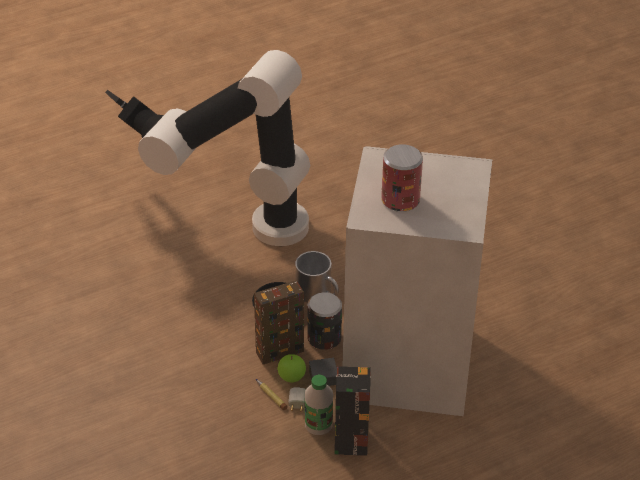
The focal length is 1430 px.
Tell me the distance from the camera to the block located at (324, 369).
9.9 ft
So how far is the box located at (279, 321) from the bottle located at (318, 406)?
0.7 ft
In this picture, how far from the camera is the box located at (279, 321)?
9.8 ft
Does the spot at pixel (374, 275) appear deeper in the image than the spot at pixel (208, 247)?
no
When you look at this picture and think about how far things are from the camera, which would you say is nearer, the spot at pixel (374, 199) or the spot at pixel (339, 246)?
the spot at pixel (374, 199)
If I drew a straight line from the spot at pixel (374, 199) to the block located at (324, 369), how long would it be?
1.5 ft
